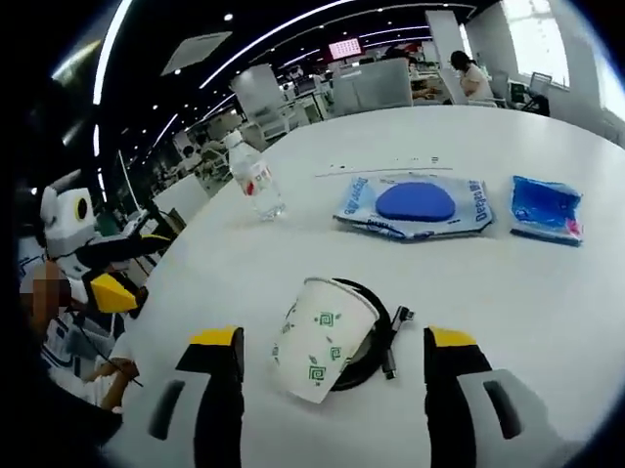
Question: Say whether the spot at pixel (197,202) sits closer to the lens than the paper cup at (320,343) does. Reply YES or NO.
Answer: NO

